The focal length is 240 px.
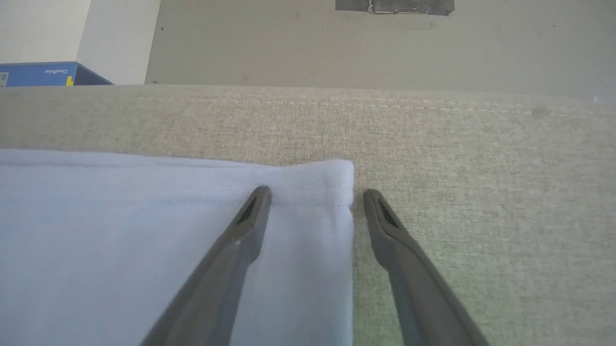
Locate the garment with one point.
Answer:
(308, 191)

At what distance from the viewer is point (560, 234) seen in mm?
109

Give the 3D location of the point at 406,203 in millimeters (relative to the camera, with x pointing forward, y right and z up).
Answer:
(117, 49, -16)

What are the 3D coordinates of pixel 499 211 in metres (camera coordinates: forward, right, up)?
(0.113, 0.094, -0.020)

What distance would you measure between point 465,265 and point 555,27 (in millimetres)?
744

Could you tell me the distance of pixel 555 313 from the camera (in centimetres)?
9.8

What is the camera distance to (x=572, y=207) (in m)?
0.11

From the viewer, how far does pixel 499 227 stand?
11.2cm

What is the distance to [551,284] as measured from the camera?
101 millimetres

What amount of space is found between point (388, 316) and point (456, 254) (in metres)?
0.04

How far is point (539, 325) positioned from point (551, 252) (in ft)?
0.11

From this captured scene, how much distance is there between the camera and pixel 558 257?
10.6 centimetres

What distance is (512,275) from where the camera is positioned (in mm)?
105

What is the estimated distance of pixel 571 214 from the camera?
110 mm

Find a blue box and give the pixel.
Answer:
[43, 77]
